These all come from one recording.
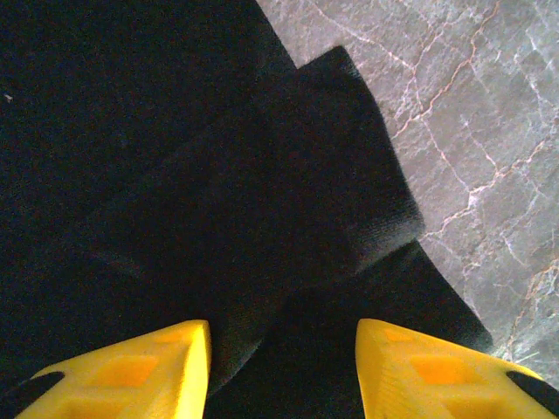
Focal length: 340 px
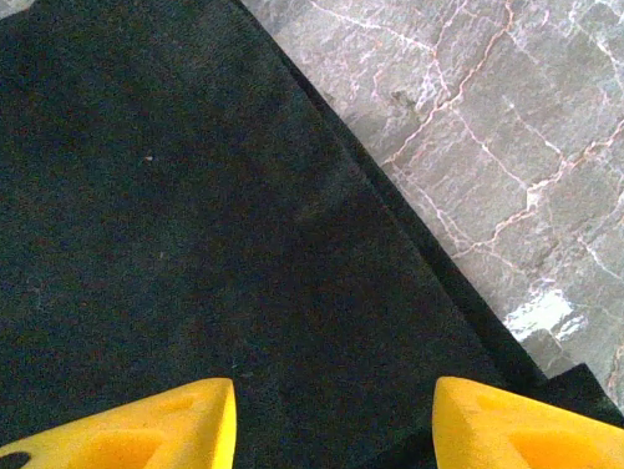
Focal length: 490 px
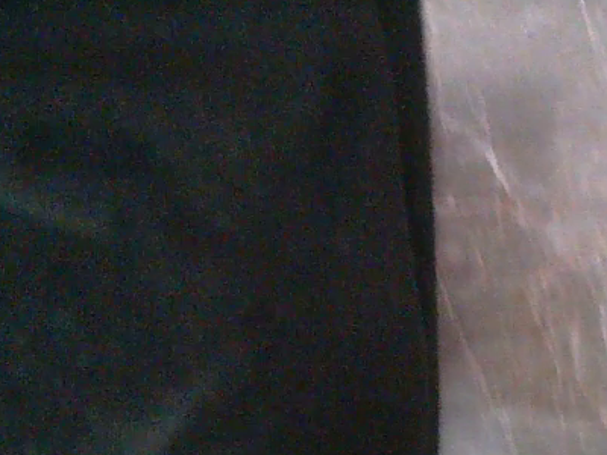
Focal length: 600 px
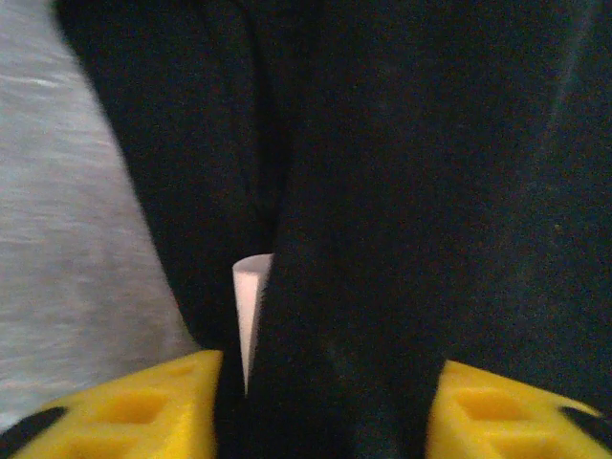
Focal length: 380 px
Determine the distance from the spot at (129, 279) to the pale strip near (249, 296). approx 1.3 inches
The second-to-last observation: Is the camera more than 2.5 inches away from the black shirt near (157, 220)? yes
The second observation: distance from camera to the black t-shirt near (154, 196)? Looks like 4.8 inches.
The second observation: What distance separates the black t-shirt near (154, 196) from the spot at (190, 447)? About 2.7 inches apart.
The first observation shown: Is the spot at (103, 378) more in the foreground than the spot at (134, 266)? yes
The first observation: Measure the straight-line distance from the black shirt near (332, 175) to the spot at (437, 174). It's about 1.3 inches.
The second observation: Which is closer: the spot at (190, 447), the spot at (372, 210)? The spot at (190, 447) is closest.
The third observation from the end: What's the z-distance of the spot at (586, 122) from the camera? 4.5 inches.
